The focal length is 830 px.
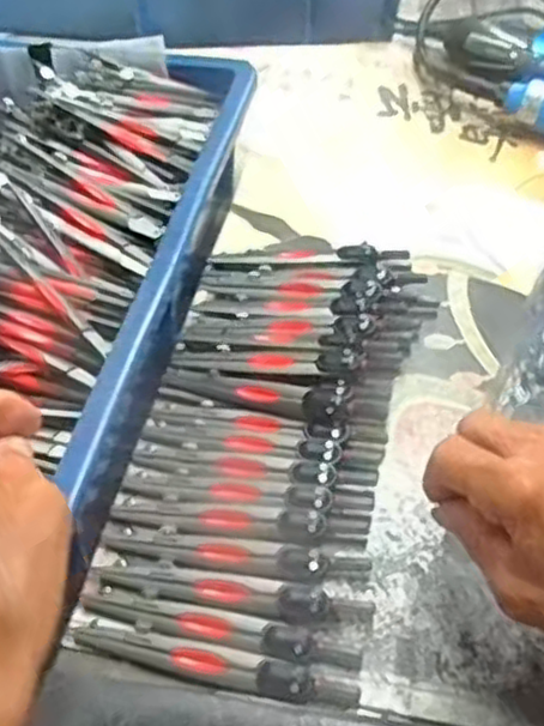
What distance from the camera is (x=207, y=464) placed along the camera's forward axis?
1.405 feet

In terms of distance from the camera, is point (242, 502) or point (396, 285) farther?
point (396, 285)

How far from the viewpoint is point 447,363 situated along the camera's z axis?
48.8 cm

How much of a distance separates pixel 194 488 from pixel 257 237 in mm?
203

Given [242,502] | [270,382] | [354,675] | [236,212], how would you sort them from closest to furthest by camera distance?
[354,675] → [242,502] → [270,382] → [236,212]

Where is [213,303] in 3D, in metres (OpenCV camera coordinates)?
(-0.036, -0.036, 0.504)

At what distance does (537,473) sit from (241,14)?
1.735 feet

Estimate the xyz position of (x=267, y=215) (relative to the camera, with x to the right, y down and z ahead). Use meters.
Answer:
(-0.003, -0.103, 0.579)

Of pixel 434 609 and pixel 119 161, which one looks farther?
pixel 119 161

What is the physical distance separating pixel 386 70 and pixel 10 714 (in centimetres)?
58.6

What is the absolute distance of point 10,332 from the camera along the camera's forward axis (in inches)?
15.61

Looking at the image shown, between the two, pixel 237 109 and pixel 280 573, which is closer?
pixel 280 573

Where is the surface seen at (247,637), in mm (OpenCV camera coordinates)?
(-11, 121, 363)

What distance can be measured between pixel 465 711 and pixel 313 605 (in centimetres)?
7.6

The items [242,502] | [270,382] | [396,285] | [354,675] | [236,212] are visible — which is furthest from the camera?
[236,212]

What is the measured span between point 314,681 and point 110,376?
6.51 inches

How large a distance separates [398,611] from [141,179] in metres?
0.282

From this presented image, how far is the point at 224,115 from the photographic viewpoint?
1.726 feet

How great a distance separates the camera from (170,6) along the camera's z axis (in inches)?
27.27

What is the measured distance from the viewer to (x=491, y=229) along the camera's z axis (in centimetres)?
56.9

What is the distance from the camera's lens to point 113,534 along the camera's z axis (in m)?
0.407

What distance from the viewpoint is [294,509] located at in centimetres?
40.6

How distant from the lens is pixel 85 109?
0.492m
